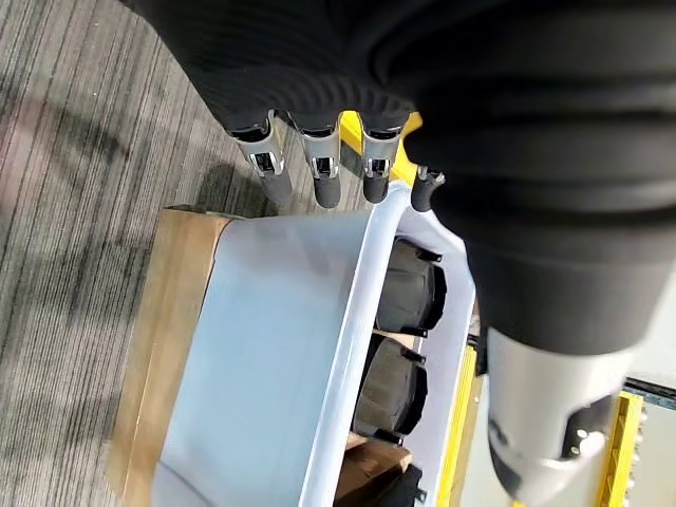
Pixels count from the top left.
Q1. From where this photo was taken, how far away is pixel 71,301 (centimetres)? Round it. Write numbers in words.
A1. Forty-five centimetres.

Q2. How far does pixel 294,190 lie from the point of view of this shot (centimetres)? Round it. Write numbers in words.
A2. Seventy centimetres.

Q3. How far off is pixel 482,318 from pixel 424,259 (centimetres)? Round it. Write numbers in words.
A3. Forty-two centimetres.

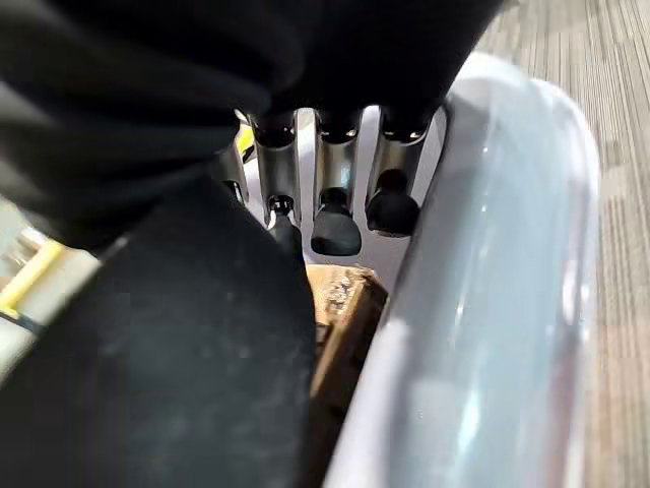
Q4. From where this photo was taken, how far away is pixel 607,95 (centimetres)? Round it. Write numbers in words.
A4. Forty-eight centimetres.

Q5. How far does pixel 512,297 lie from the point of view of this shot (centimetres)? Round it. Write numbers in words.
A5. Eight centimetres.

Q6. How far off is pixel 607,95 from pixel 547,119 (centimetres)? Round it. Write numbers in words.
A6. Fifty-seven centimetres.

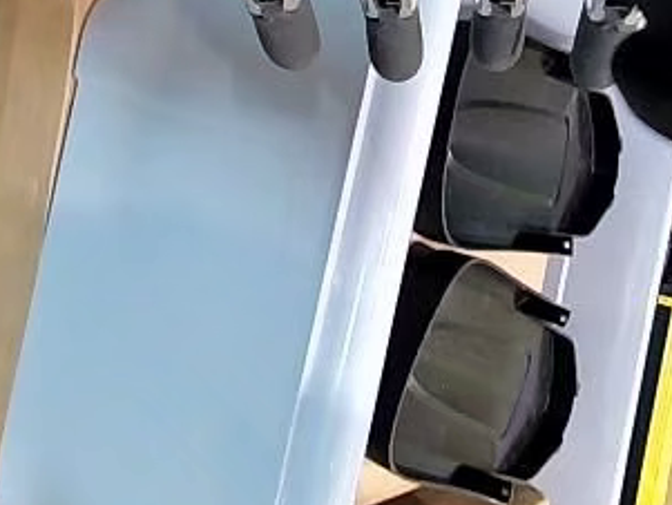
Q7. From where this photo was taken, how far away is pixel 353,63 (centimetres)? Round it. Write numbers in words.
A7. Twenty-four centimetres.

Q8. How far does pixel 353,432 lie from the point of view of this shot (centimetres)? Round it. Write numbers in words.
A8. Twenty-four centimetres.

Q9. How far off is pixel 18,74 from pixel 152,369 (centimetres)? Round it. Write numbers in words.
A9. Twenty-two centimetres.

